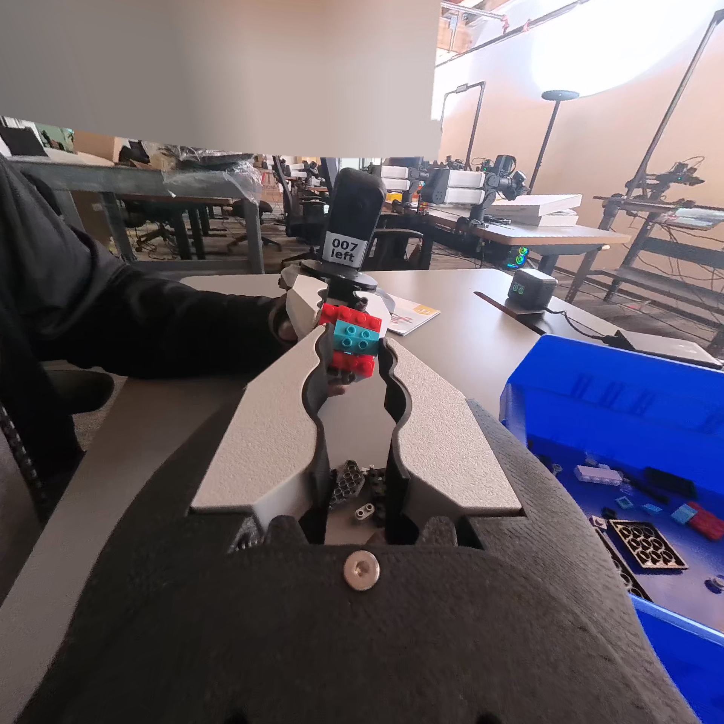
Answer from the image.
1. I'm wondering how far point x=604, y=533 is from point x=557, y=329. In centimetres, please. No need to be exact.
39 cm
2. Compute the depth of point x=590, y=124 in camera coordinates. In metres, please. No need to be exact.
3.42 m
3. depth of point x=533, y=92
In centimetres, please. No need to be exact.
393 cm
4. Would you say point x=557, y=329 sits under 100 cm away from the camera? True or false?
True
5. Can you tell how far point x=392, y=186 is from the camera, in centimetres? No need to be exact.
174 cm
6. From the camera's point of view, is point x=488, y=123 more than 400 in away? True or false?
False
